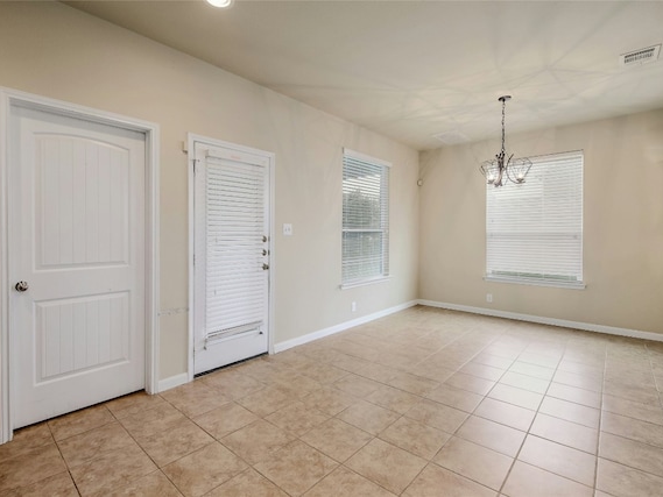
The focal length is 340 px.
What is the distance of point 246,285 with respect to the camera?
11.1ft

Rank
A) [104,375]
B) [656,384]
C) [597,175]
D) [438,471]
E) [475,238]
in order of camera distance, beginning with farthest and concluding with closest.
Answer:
[475,238] → [597,175] → [656,384] → [104,375] → [438,471]

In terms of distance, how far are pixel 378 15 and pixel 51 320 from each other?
10.3 ft

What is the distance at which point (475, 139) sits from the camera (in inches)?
214

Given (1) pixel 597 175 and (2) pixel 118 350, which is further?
(1) pixel 597 175

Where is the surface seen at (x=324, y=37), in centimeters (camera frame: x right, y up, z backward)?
(-6, 166, -266)

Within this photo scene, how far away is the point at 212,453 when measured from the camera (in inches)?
77.8

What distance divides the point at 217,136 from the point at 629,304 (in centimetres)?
536

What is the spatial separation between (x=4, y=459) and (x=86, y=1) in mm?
2896

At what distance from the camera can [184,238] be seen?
112 inches

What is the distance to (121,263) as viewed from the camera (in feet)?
8.41

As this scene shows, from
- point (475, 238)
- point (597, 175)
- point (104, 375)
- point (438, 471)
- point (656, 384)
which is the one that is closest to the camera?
point (438, 471)

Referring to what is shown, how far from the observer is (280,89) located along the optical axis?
352 cm

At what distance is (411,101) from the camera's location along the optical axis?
12.9ft

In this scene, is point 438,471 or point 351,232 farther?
point 351,232

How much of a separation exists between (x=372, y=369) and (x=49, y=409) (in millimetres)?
2572

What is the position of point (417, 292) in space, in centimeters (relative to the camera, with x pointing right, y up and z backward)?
(157, -82, -631)

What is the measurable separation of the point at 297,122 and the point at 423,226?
10.8 feet

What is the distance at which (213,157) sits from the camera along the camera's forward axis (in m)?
3.05

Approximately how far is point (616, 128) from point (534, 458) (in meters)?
4.46

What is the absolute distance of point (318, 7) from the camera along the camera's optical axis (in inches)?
91.0

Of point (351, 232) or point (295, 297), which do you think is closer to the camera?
point (295, 297)

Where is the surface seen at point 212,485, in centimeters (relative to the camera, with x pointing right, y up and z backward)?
(-62, -123, -172)
